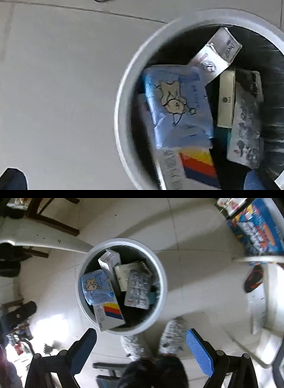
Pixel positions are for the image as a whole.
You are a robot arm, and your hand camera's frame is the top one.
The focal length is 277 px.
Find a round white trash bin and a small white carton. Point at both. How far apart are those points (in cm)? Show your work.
Round white trash bin: pixel (130, 146), depth ≈ 29.1 cm
Small white carton: pixel (218, 53), depth ≈ 28.9 cm
Offset in the image plane ≈ 13.8 cm
Depth offset = 29.1 - 28.9 = 0.2 cm
Straight-line distance = sqrt(offset in the image plane^2 + depth offset^2) = sqrt(13.8^2 + 0.2^2) = 13.8 cm
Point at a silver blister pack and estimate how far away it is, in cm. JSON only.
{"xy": [245, 130], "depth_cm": 33.4}
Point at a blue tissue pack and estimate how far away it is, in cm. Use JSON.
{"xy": [177, 107], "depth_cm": 28.7}
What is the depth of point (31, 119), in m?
0.55
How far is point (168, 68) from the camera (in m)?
0.29
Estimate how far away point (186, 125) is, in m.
0.29
